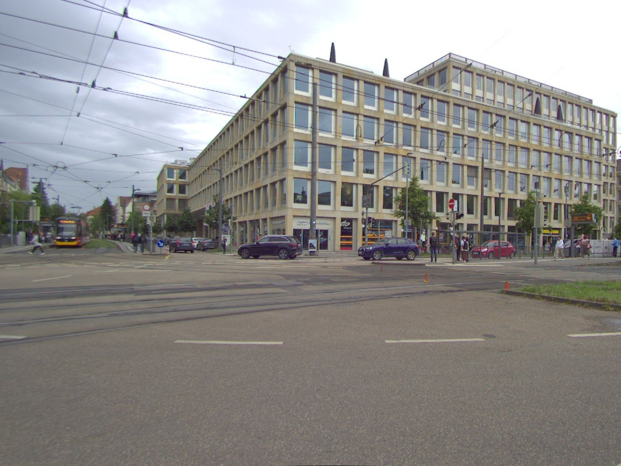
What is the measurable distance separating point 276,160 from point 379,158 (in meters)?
11.7

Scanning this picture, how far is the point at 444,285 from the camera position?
1137 cm

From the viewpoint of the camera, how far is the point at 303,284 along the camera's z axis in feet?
38.0

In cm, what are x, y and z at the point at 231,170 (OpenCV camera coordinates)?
(-1174, -903, 5841)

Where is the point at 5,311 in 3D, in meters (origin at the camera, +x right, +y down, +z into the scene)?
(-5.53, 1.37, 7.28)

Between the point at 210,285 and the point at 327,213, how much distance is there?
98.2 feet

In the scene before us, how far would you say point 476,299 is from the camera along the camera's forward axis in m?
8.65

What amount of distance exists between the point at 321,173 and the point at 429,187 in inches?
594

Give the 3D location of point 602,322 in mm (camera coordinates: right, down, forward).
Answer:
(5080, 1502, 6343)

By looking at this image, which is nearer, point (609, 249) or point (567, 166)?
point (609, 249)

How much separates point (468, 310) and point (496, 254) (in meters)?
22.1

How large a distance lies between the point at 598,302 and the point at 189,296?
919 cm

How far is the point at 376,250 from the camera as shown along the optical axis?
25.9 m

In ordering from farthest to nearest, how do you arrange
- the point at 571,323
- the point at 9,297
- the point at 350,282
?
the point at 350,282 → the point at 9,297 → the point at 571,323

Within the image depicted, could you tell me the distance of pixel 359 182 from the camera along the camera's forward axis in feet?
139

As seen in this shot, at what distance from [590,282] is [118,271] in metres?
15.4

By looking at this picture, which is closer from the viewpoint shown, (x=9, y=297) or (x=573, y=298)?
(x=573, y=298)

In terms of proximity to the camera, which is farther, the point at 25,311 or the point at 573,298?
the point at 573,298

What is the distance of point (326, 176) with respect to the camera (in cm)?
4042

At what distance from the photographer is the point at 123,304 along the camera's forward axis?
8.03 metres

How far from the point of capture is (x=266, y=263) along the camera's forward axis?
19247 millimetres

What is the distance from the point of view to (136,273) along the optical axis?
13.8 meters

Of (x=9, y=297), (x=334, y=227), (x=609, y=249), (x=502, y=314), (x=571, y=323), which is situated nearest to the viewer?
(x=571, y=323)
